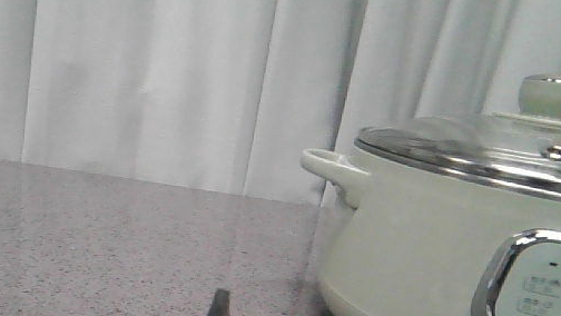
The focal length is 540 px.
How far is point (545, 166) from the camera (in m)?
0.287
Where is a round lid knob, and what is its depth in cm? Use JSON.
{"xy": [541, 95], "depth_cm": 35.2}
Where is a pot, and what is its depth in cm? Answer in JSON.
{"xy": [443, 273], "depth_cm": 30.4}
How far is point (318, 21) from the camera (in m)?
0.717
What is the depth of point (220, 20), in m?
0.720
